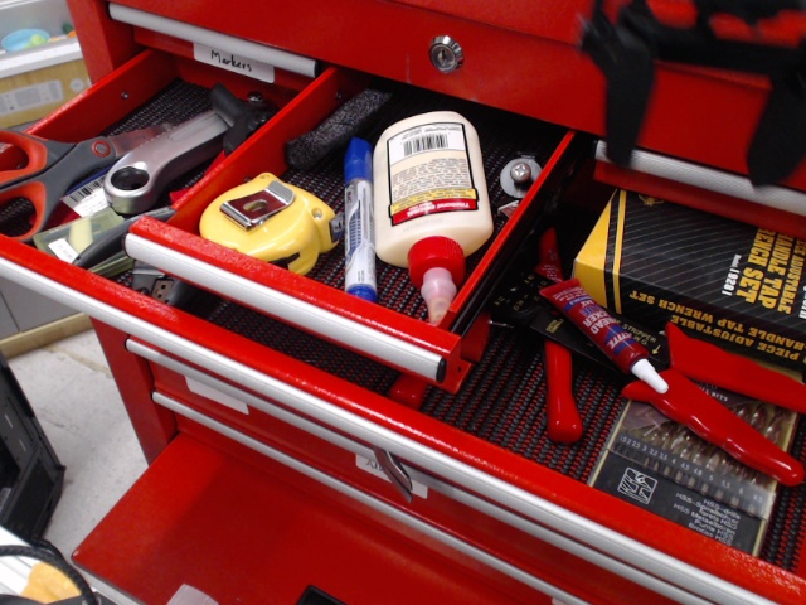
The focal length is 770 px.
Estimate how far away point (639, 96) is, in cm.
25.9
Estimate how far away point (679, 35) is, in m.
0.257
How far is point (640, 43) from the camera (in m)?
0.247
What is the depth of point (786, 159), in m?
0.264
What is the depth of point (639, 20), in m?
0.250
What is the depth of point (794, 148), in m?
0.260
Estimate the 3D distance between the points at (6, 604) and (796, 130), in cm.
30.7
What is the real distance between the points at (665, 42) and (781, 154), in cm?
5.7
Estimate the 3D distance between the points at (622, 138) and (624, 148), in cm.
0.5
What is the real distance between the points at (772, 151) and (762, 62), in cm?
3.2
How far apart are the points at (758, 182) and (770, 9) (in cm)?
6.5
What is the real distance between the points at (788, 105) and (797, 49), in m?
0.018
